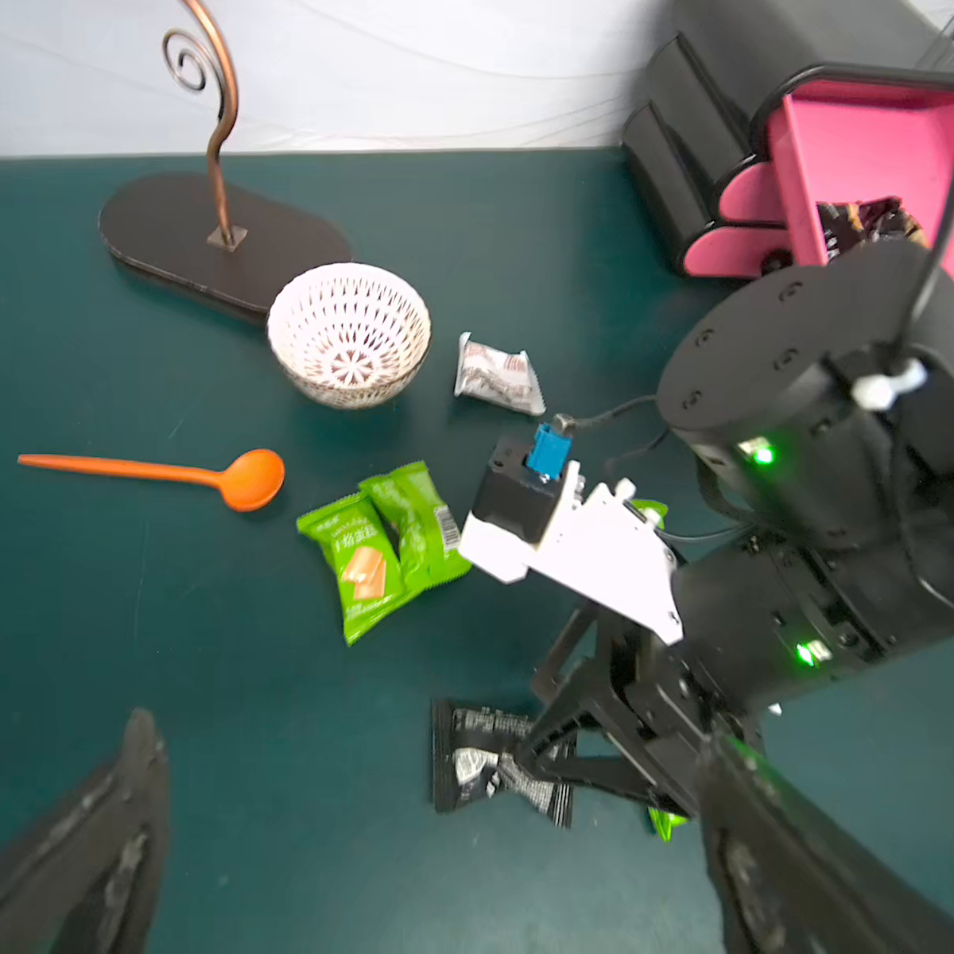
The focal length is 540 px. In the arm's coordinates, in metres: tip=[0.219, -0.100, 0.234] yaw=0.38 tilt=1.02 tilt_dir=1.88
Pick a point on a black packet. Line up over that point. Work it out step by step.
Black packet: pixel (478, 733)
Where the gripper would land: (384, 795)
Gap right in the image ~ 0.051 m
Gap up in the image ~ 0.029 m
Image right, in the arm's axes = (cos(yaw), sin(yaw)) = (cos(0.38), sin(0.38)) = (0.929, 0.371)
Image up, in the arm's axes = (-sin(yaw), cos(yaw)) = (-0.371, 0.929)
Move = gap right * image right + gap up * image up = 0.051 * (0.929, 0.371) + 0.029 * (-0.371, 0.929) = (0.037, 0.046) m
Goal = tip + move = (0.219, -0.100) + (0.037, 0.046) = (0.256, -0.054) m
Distance to move = sqrt(0.037**2 + 0.046**2) = 0.059 m
Already lined up (within 0.02 m)? 0.059 >= 0.02, so no
